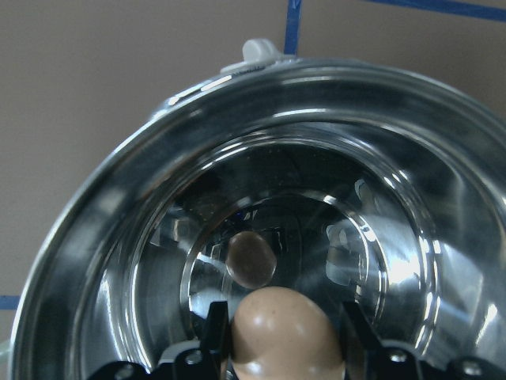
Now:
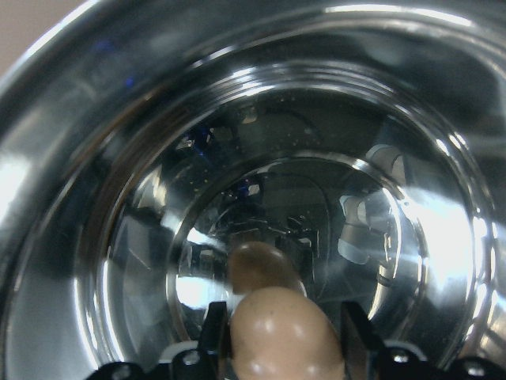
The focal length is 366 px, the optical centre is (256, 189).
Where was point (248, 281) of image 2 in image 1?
[253, 279]
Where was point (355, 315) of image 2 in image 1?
on the gripper
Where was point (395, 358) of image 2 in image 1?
on the gripper
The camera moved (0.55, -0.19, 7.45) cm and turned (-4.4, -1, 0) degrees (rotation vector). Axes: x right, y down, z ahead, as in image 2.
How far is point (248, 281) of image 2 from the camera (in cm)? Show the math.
In image 1: (253, 279)
Lens distortion: small
Without the rotation = (253, 279) rotated by (4.4, 1, 0) degrees = (259, 250)
Disparity in y = 250 - 281 = -31 px
Pixels from centre = 250 - 189 = 61 px
Depth = (focal length · move down - pixels from centre · move ahead) / disparity = (366 · (-0.19) - 61 · 7.45) / (-31) = (-69.54 - 454.45) / (-31) = -523.99 / (-31) = 16.9 cm
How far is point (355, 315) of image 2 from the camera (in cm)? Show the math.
In image 1: it moves with the camera, so can't triangulate
Depth ≈ 14.1 cm
